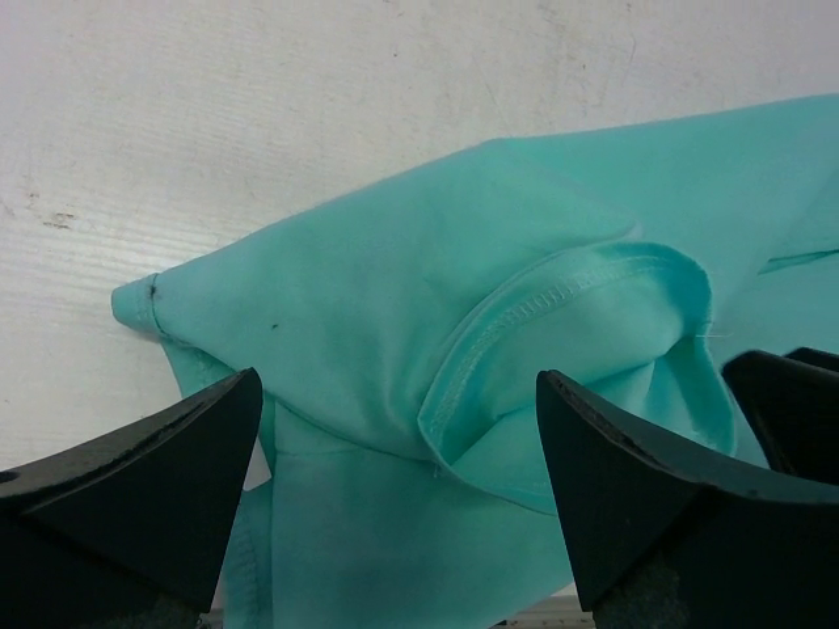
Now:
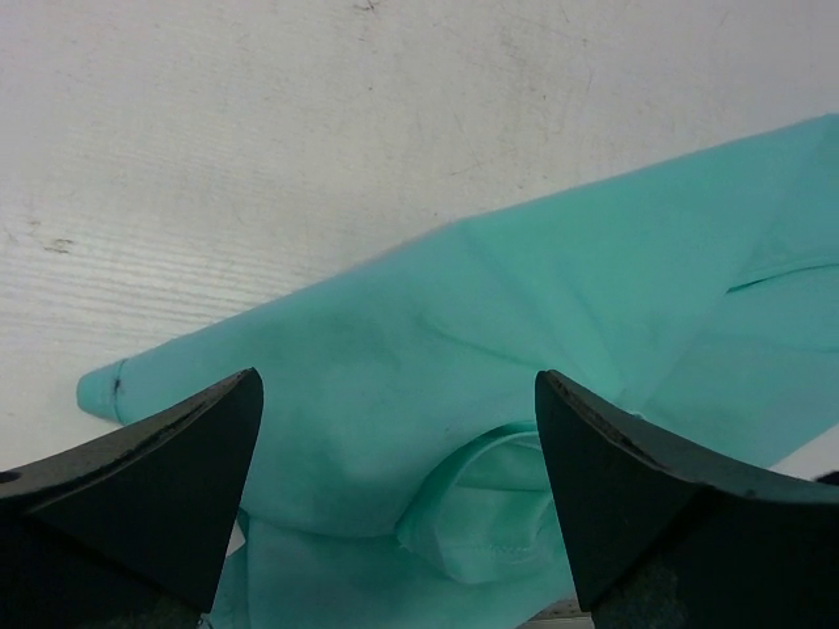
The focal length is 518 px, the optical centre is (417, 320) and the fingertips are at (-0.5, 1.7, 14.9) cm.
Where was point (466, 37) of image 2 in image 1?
[500, 1]
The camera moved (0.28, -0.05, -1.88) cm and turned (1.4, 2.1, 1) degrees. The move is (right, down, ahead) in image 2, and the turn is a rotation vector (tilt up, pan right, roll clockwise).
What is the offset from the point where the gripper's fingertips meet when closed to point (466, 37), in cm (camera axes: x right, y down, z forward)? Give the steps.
In image 1: (500, 1)
Lens distortion: small, but the shift is too small to rely on once the turn is undone
Estimated depth ≈ 28.5 cm
Right of the camera ≈ 2.7 cm
Down from the camera ≈ -15.8 cm
Offset = (right, down, depth) - fingertips = (2.7, -15.8, 28.5) - (-0.5, 1.7, 14.9) = (3.2, -17.5, 13.6) cm
Between the fingers? no
